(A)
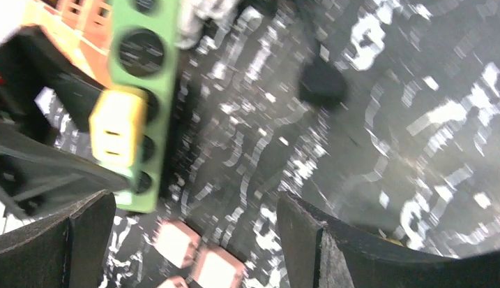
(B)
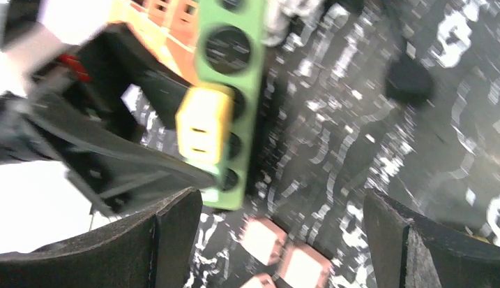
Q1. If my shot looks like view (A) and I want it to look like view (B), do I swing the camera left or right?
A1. Left.

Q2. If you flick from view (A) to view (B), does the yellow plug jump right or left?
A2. Right.

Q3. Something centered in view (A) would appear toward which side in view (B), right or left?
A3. Right.

